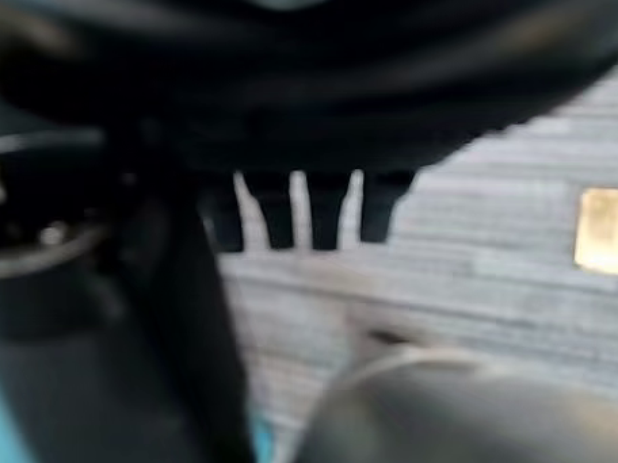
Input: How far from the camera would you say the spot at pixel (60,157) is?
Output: About 6.5 cm
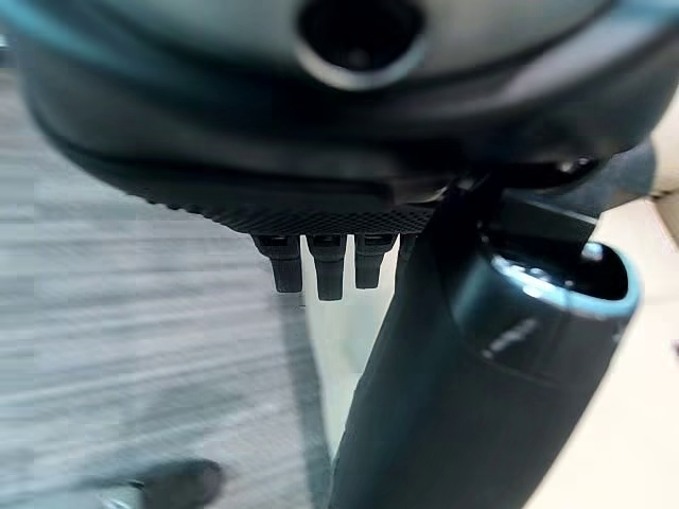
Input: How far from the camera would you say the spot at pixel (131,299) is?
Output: About 54.2 cm
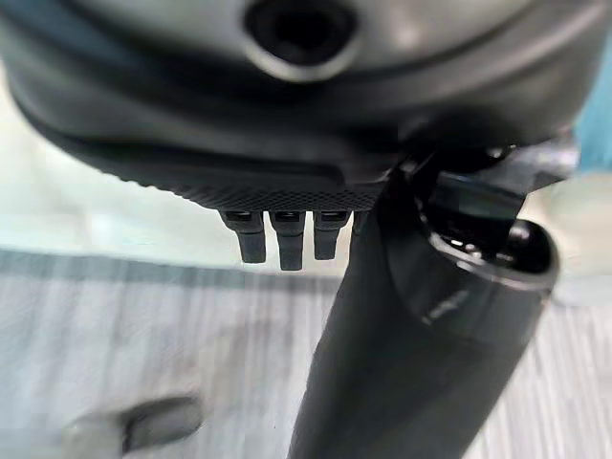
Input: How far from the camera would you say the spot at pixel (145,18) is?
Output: About 4.3 cm
